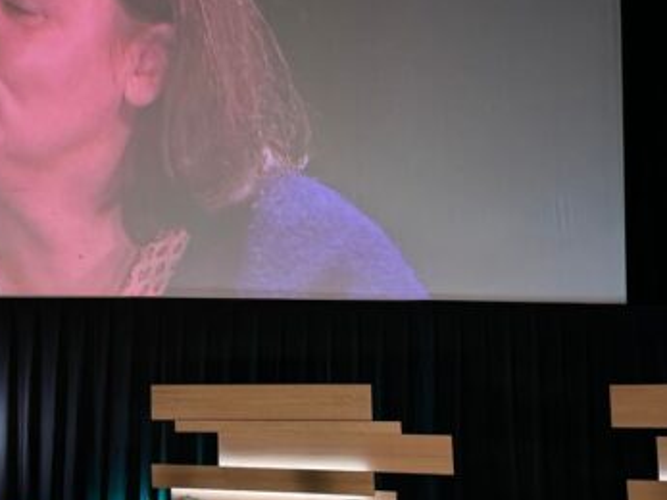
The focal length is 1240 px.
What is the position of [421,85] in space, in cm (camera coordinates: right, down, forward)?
(51, -97, 741)

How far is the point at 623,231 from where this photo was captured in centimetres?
738

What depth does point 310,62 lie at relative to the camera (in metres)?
7.39

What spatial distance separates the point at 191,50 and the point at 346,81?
0.94 metres

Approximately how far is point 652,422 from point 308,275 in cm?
198

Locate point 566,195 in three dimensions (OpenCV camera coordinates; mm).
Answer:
(1325, -318, 7379)

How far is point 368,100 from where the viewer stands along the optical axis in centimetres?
739

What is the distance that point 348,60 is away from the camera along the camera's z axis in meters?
7.41

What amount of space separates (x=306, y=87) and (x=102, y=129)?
1.23m

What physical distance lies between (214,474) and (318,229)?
5.14 ft

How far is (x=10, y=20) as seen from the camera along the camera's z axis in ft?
23.3

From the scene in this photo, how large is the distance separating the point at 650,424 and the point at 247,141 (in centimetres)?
269

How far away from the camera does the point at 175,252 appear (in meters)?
7.15

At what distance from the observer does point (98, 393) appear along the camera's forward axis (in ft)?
26.4

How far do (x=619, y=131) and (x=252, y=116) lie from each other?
2130 millimetres

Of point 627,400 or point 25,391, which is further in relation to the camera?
point 25,391

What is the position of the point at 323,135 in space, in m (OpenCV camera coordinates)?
(-0.06, -0.68, 7.35)

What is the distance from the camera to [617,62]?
746 centimetres

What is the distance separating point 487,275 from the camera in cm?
729
